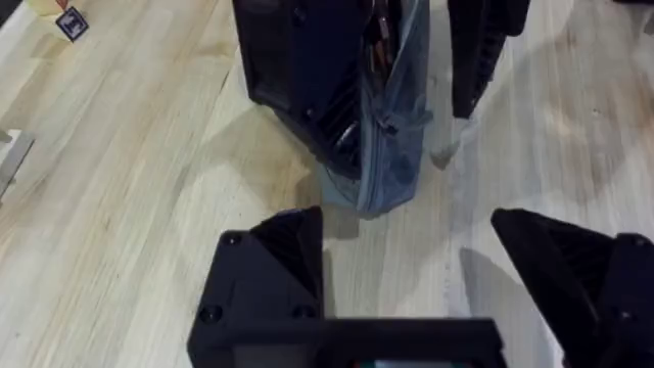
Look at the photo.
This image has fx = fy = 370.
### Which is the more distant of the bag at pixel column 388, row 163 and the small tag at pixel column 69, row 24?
The small tag is more distant.

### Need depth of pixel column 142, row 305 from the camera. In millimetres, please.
Pixel column 142, row 305 sits about 286 millimetres away.

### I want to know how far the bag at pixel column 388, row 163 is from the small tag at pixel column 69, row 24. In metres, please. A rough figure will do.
The distance is about 0.41 metres.

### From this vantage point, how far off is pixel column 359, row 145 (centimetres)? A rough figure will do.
The depth is 17 centimetres.

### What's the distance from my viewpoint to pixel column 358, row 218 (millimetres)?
302 millimetres from the camera.

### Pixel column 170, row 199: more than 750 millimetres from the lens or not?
no

